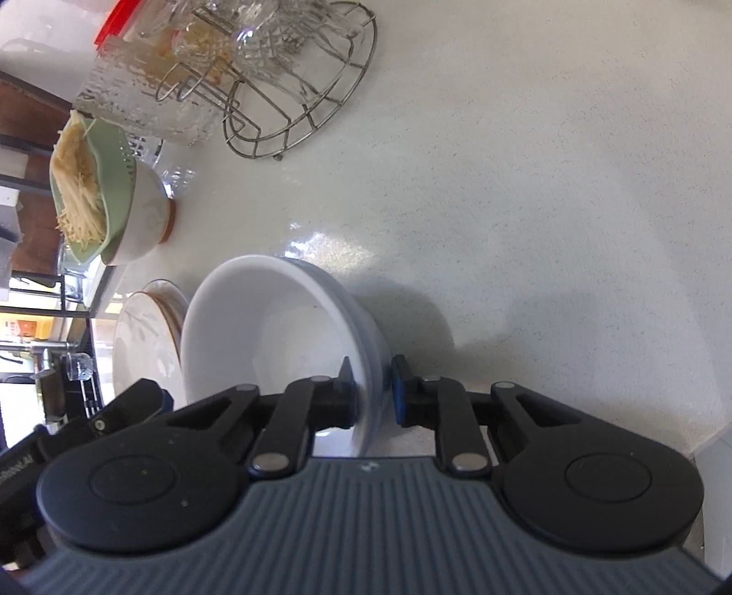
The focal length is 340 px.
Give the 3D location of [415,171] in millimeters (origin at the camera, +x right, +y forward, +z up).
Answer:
(26, 185, 63)

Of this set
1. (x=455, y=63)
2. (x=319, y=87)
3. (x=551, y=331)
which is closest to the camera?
(x=551, y=331)

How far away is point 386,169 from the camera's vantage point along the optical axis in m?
0.194

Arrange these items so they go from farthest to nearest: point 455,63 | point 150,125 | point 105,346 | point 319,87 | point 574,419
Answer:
point 105,346 → point 150,125 → point 319,87 → point 455,63 → point 574,419

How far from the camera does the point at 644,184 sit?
12.1cm

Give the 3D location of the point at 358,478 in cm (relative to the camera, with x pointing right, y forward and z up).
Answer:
(-0.2, 5.2, -3.4)

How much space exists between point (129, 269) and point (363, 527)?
48.0 centimetres

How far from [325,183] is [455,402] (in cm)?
17.3

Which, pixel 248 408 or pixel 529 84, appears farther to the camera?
pixel 529 84

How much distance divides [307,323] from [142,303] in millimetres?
190

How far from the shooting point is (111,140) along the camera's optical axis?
22.1 centimetres

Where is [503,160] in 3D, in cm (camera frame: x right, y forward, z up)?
(7.0, 16.0, 6.3)

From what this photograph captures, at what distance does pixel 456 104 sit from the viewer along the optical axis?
17.5 centimetres

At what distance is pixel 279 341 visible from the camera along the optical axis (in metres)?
0.179

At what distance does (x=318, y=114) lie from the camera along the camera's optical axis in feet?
0.740

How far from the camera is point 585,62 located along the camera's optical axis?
0.135 m

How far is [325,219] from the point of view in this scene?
0.699 feet

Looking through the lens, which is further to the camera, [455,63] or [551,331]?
[455,63]

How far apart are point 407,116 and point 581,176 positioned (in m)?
0.108

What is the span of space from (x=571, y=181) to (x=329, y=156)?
5.98 inches

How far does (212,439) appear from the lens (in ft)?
0.191

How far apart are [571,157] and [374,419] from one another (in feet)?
0.504
